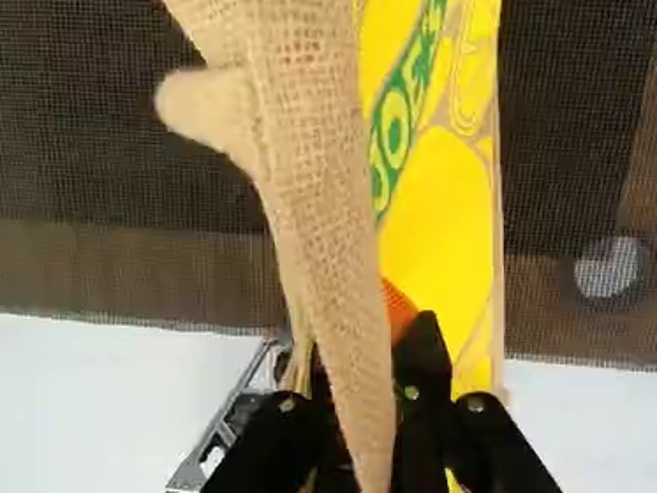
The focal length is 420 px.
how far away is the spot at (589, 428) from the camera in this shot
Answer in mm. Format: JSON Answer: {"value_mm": 1169}
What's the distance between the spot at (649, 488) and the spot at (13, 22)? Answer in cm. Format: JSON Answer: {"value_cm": 176.3}
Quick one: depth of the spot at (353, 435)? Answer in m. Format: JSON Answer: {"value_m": 0.117}
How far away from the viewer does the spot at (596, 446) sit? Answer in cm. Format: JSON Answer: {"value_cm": 118.2}
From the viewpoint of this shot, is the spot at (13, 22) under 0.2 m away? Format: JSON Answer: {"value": false}
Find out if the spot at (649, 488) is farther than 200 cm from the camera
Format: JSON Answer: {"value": false}
